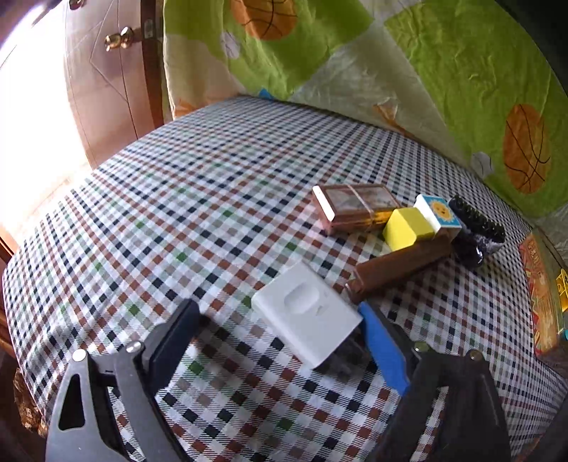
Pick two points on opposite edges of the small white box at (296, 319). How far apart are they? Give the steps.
Physical size ≈ 3.5 cm
Edges: (279, 337), (329, 286)
Size in the image = sqrt((329 - 279)^2 + (337 - 286)^2) = 71 px
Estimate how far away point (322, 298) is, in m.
0.101
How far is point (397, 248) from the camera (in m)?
0.146
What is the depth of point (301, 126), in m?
0.279
